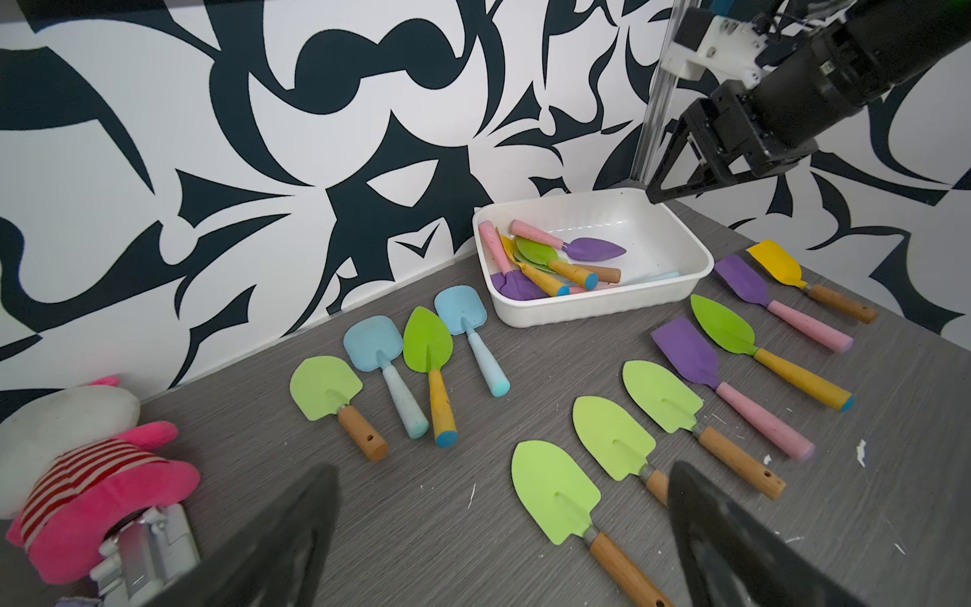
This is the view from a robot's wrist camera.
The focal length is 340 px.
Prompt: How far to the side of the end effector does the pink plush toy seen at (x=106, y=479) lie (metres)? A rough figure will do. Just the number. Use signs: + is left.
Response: 0.35

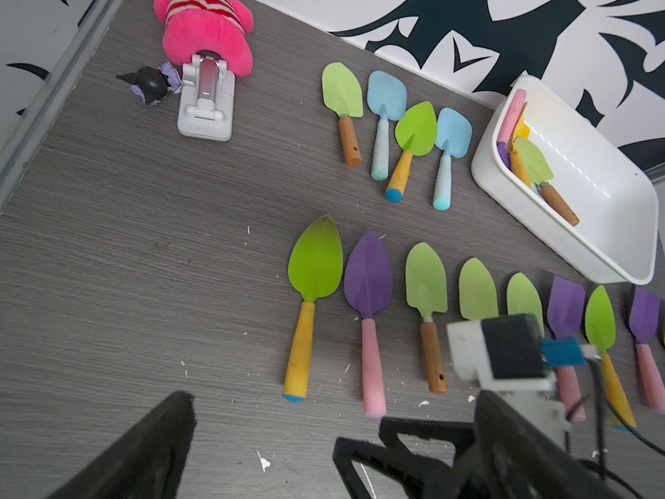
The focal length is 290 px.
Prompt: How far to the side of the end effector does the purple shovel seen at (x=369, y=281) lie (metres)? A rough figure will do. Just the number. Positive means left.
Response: -0.06

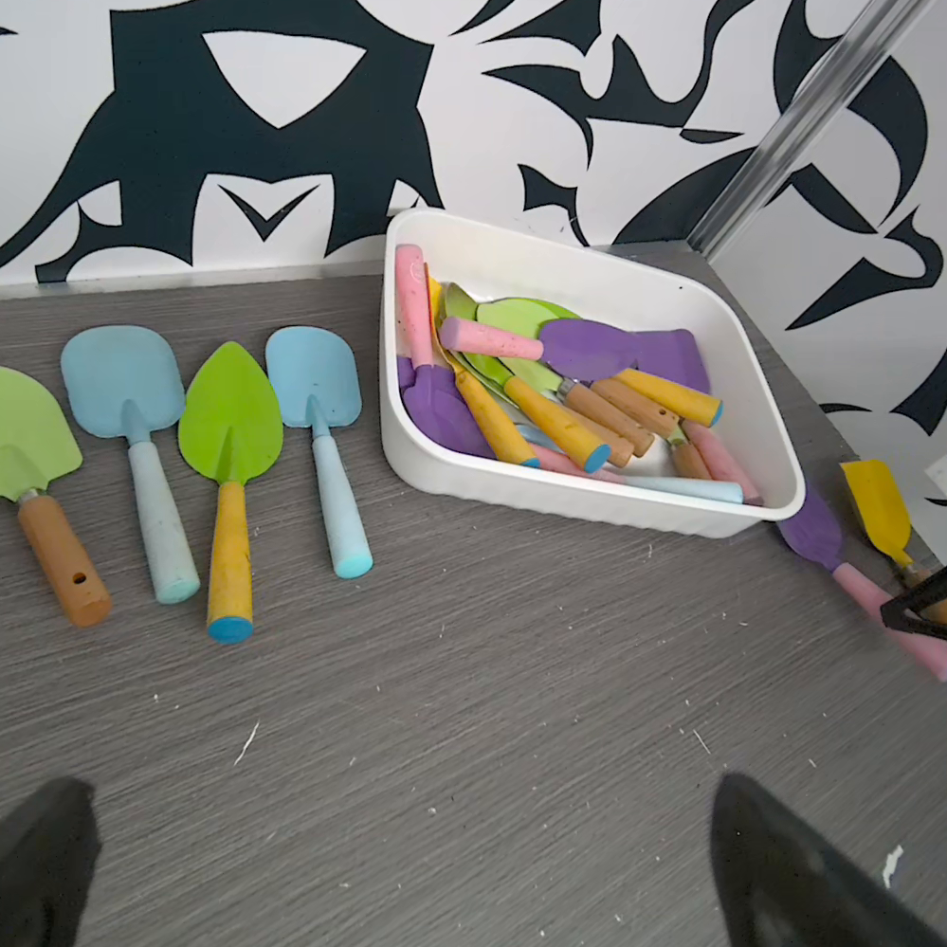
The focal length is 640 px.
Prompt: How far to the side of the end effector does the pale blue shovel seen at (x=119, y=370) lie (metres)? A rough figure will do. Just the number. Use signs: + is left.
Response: 0.19

